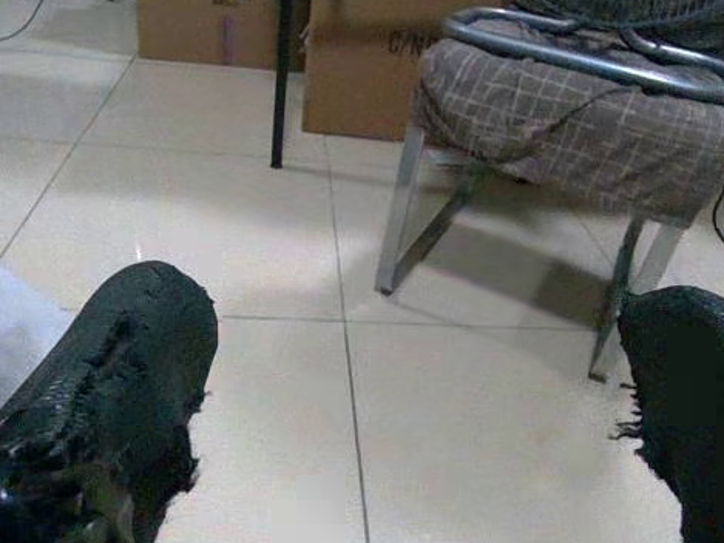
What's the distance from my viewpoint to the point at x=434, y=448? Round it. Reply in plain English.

The range from the camera to the point at x=434, y=448 is 82 cm.

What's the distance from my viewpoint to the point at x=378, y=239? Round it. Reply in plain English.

The range from the camera to the point at x=378, y=239 is 118 cm.

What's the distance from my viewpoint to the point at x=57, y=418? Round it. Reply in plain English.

The range from the camera to the point at x=57, y=418 is 6 cm.

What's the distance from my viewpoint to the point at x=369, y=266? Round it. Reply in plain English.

The range from the camera to the point at x=369, y=266 is 111 cm.

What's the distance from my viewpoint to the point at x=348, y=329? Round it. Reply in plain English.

The range from the camera to the point at x=348, y=329 is 97 cm.

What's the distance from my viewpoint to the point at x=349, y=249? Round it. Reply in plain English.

The range from the camera to the point at x=349, y=249 is 115 cm.

